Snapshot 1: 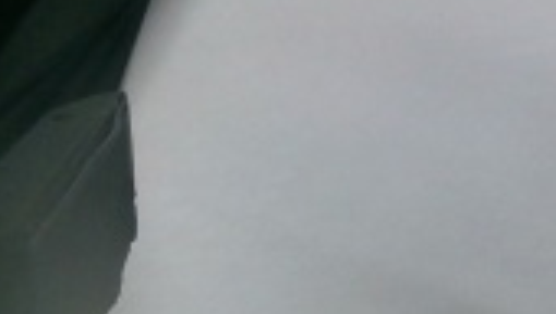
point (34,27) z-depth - 20 cm
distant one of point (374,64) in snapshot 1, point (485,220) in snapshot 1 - point (374,64) in snapshot 1
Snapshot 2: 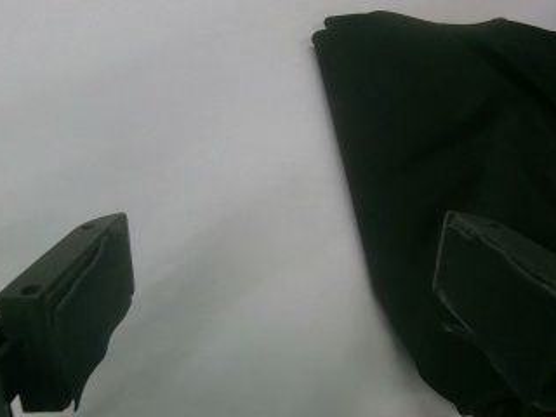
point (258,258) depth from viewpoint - 15 cm
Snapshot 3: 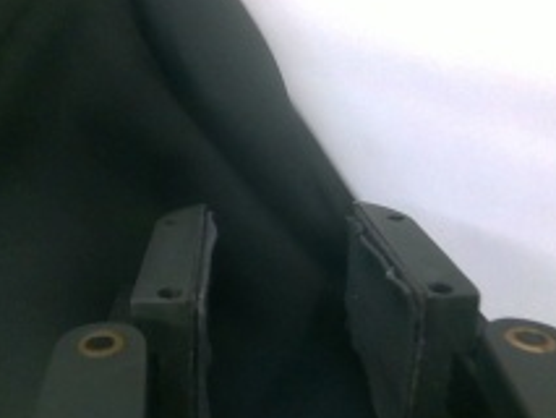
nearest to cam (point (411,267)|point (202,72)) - point (411,267)
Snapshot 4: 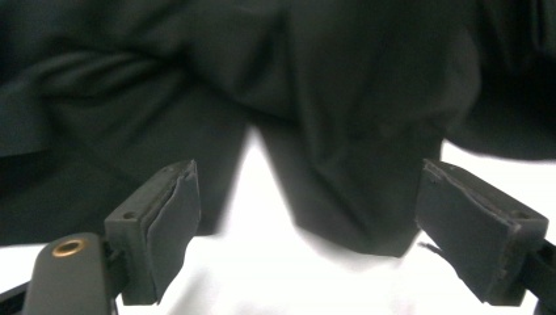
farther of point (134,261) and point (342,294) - point (342,294)
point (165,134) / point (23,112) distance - 6 cm
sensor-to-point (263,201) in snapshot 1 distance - 16 cm
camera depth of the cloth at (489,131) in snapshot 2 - 21 cm
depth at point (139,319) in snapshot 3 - 7 cm
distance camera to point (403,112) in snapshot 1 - 17 cm
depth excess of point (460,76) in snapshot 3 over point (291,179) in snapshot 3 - 4 cm
